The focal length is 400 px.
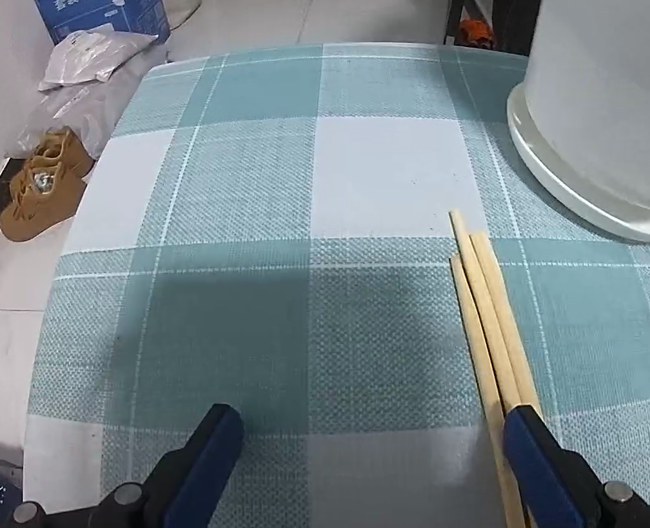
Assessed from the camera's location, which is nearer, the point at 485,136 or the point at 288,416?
the point at 288,416

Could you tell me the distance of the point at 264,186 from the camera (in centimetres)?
16.7

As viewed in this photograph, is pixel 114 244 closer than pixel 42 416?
No

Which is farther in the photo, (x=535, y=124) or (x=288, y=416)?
(x=535, y=124)

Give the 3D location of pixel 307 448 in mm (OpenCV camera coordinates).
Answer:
(-6, 56, 112)

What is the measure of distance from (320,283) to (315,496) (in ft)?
0.24

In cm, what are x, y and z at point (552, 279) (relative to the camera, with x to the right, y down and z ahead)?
(8.8, 0.4, 13.6)

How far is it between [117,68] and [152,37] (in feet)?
0.56

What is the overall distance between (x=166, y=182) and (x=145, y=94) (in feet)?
0.29

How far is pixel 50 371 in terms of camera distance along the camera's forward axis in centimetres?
12.8

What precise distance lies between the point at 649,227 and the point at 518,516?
13.5 centimetres

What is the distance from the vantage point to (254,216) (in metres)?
0.16

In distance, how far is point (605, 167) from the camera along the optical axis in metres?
0.12

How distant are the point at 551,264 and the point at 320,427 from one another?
0.11 m

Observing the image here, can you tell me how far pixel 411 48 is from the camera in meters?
0.22

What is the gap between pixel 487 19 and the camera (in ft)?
2.95

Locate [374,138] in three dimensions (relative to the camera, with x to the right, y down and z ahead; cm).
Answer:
(2.2, -5.9, 18.0)

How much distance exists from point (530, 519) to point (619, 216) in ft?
0.41

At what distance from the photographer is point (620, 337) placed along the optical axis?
0.396 ft

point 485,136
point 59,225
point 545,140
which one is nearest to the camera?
point 545,140

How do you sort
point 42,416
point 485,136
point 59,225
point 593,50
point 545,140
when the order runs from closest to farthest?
1. point 593,50
2. point 42,416
3. point 545,140
4. point 485,136
5. point 59,225

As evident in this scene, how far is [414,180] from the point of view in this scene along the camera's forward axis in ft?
0.54

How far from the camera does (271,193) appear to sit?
0.17m
